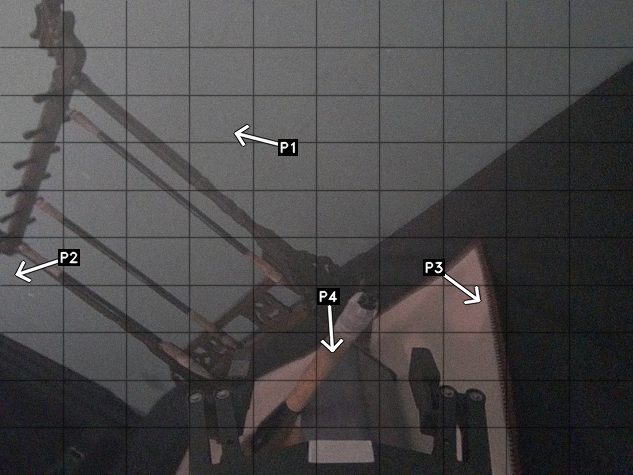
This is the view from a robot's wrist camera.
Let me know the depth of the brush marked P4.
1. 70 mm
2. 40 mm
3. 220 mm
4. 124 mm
3.
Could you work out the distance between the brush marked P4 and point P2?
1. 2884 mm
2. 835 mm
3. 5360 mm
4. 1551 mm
2.
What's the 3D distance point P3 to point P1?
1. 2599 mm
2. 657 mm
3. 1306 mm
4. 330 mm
4.
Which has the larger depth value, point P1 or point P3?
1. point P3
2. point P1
2.
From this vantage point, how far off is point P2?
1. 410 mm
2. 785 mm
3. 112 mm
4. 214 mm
2.
